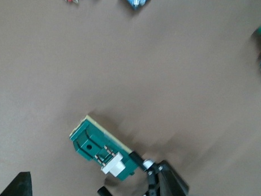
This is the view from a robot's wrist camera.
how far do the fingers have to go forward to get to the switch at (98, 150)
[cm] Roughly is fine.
About 17 cm.
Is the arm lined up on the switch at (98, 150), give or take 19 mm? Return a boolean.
false
